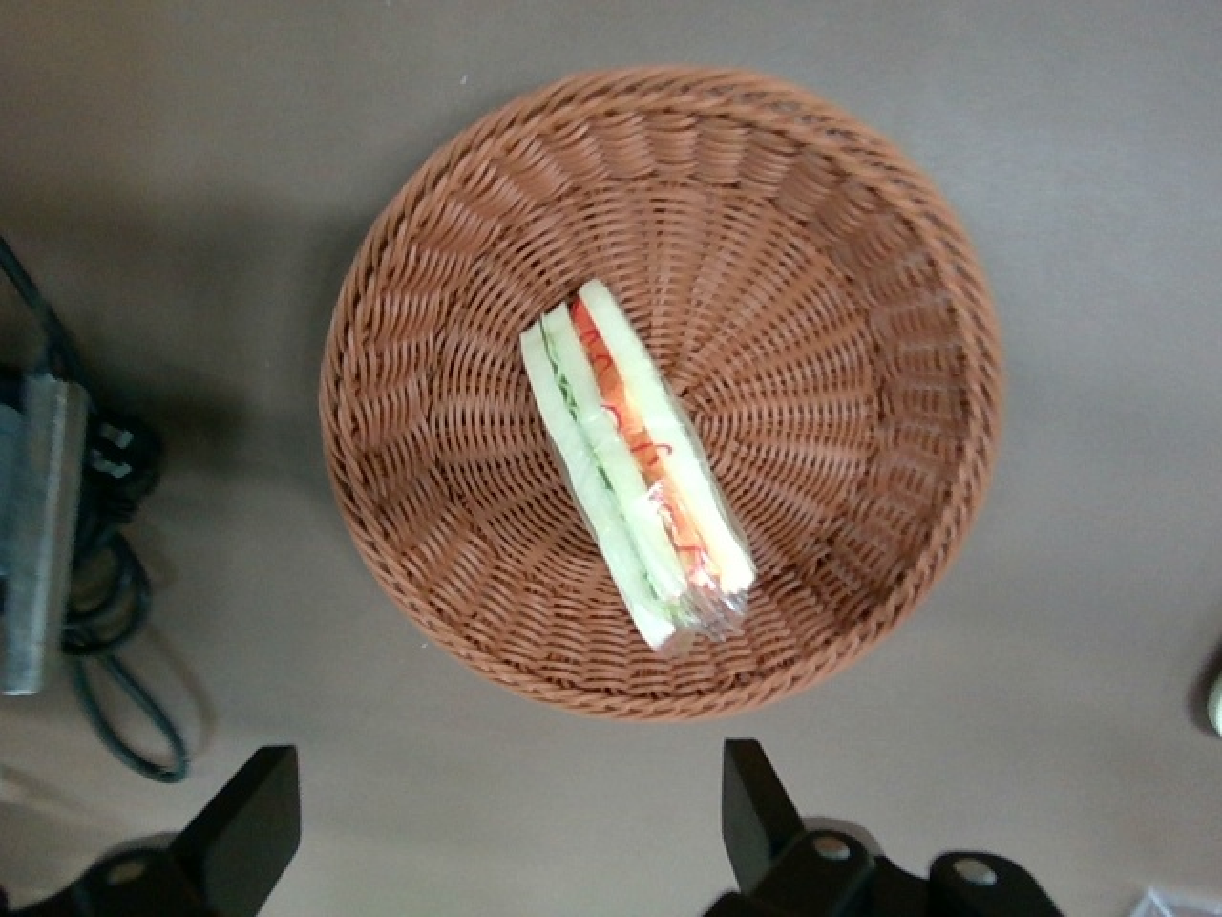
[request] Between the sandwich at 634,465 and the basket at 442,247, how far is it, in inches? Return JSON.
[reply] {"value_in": 5.0}
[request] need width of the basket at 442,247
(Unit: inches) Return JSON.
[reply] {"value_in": 11.4}
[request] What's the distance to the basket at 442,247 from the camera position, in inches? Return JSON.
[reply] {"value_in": 12.3}
